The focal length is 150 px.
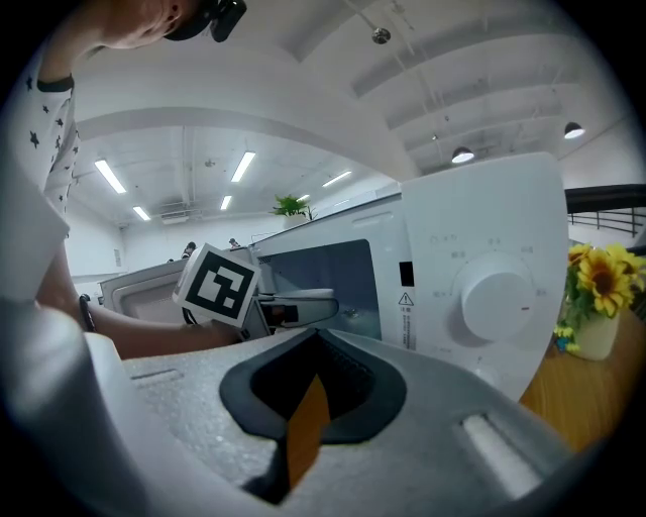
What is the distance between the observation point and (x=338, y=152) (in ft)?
6.28

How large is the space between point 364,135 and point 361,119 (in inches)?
15.33

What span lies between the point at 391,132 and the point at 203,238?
6673 mm

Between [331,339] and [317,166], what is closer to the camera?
[331,339]

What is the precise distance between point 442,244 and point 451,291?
2.8cm

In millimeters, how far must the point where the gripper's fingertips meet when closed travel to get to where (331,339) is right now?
23

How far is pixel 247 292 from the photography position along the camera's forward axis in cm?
13.7

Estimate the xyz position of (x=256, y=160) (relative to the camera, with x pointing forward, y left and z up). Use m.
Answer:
(3.310, 1.605, 2.429)

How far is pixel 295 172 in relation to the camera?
4.24m

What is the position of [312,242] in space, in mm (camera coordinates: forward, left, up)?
(194, 11, 17)

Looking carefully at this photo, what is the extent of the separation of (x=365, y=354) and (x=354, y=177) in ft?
17.57

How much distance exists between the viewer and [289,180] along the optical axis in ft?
15.11

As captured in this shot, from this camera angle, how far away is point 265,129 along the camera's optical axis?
3.867 ft

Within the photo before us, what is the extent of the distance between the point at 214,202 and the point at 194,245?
2542mm

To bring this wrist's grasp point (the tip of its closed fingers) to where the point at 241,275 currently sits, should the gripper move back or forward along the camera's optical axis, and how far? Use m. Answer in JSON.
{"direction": "forward", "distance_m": 0.032}

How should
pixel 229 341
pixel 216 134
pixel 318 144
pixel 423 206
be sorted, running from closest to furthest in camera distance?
pixel 423 206 < pixel 229 341 < pixel 318 144 < pixel 216 134

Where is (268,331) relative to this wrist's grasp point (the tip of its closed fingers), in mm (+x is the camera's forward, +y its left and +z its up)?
(39, 47, -26)

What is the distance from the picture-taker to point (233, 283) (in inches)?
5.18

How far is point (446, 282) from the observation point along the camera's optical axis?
73 millimetres

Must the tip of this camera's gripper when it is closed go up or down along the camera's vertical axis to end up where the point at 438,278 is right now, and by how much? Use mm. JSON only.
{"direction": "up", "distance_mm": 40}

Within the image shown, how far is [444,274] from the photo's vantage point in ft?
0.24

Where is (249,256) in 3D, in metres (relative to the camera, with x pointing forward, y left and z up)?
(0.333, 0.163, -0.002)

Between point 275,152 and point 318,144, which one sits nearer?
point 318,144

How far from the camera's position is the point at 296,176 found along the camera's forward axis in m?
4.47

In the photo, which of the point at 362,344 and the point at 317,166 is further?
the point at 317,166

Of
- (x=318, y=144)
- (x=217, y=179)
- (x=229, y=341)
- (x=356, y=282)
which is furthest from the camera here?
(x=217, y=179)

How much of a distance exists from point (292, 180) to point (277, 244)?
510.9 cm
